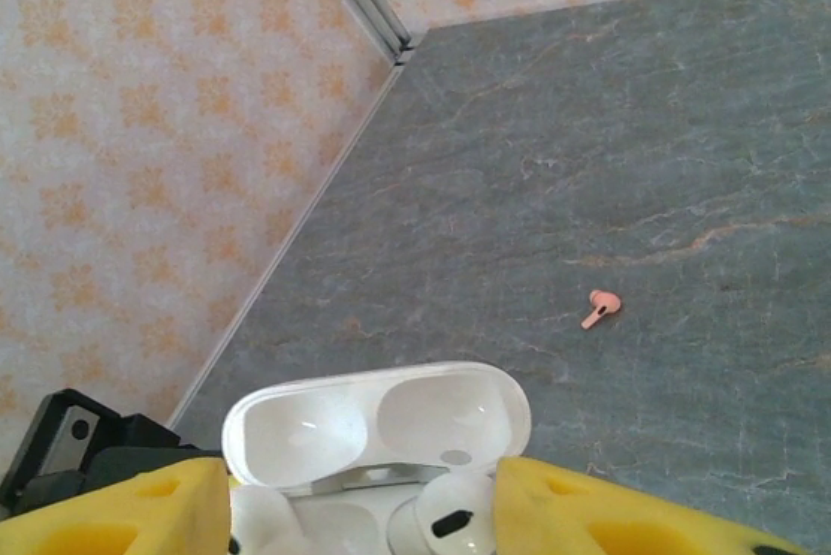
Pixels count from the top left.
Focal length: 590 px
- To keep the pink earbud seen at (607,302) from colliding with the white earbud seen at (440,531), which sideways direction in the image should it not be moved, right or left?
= left
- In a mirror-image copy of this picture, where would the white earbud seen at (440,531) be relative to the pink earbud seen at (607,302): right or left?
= right
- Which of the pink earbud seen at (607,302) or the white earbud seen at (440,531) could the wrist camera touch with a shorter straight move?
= the white earbud
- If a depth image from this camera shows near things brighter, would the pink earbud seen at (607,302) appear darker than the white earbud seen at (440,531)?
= yes
